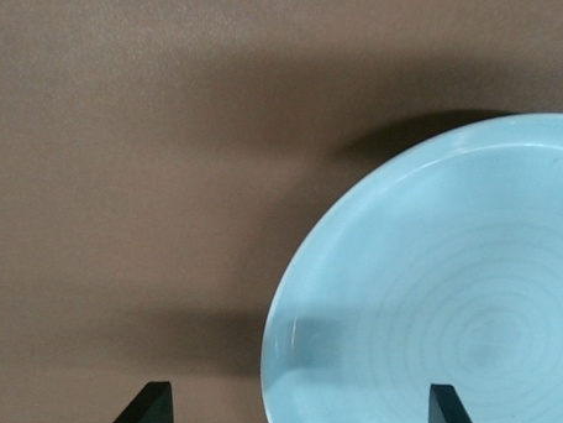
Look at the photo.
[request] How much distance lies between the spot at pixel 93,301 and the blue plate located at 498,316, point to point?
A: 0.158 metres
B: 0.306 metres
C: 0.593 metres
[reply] A
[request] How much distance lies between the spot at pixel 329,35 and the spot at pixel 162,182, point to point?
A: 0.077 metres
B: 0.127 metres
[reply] A
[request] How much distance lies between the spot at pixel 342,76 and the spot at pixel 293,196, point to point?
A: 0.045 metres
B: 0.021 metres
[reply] A
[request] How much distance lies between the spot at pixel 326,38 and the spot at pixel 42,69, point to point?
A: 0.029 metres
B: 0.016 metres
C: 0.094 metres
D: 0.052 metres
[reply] C
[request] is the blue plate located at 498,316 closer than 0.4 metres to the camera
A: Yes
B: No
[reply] A
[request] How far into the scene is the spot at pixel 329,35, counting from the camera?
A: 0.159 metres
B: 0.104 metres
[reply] A
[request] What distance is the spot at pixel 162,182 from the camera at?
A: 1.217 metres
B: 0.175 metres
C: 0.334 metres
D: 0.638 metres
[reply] B
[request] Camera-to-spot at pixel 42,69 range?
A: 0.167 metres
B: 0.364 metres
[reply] A
